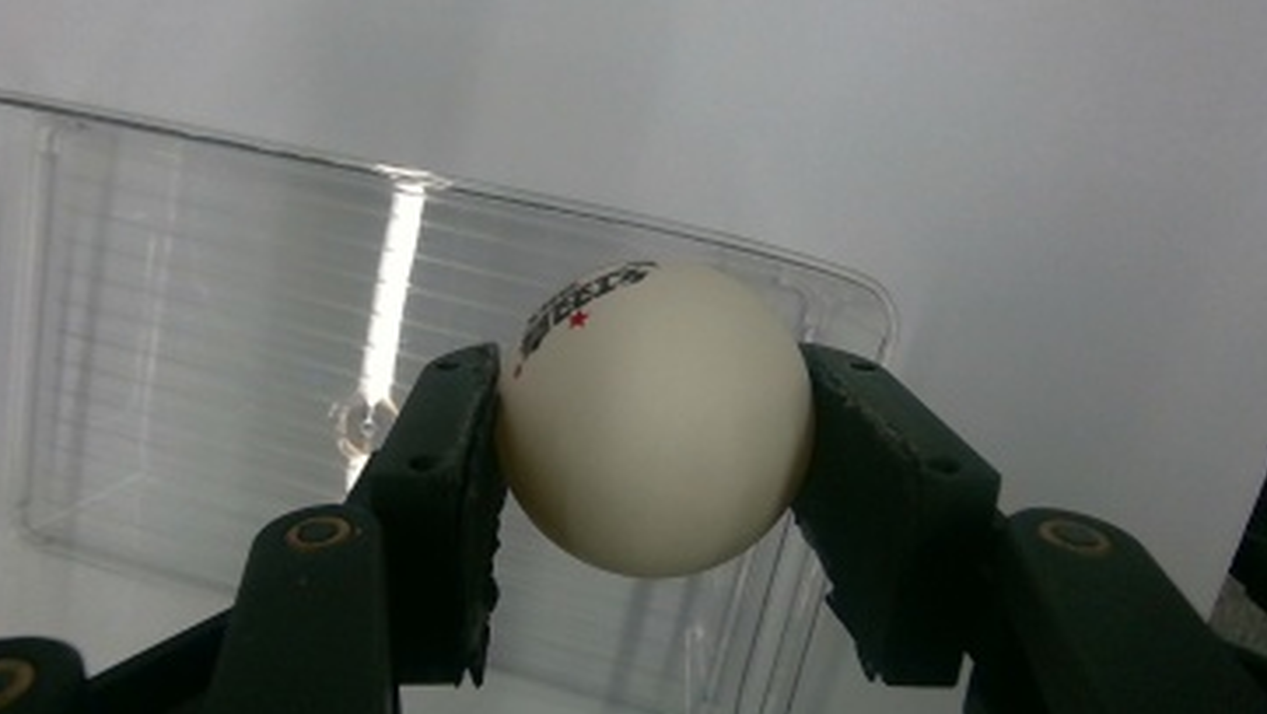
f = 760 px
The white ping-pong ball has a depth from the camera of 82 mm.
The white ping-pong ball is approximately 37 mm in width.
